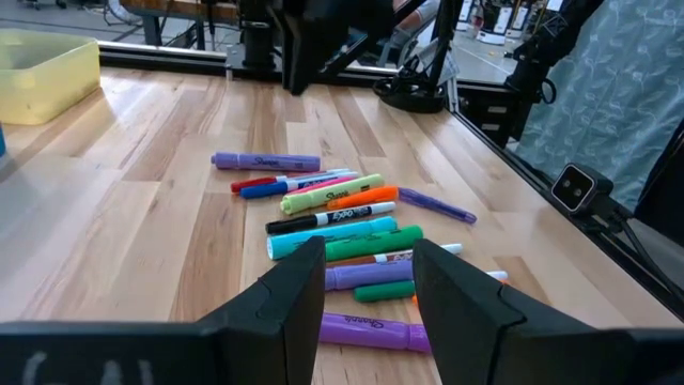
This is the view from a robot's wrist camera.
- Sorting the yellow-green marker near <297, 202> and the purple marker near <345, 329> by pixel row counted from the top, largest first, which ends up first in the list: the yellow-green marker near <297, 202> or the purple marker near <345, 329>?
- The purple marker
- Using a depth slice that isolates whichever of the yellow-green marker near <297, 202> and the purple marker near <345, 329> is nearer, would the slice exclude the purple marker near <345, 329>?
- No
- If the gripper ignored the item closer to the image's top edge, which of the yellow-green marker near <297, 202> or the purple marker near <345, 329> would it pick?
- The purple marker
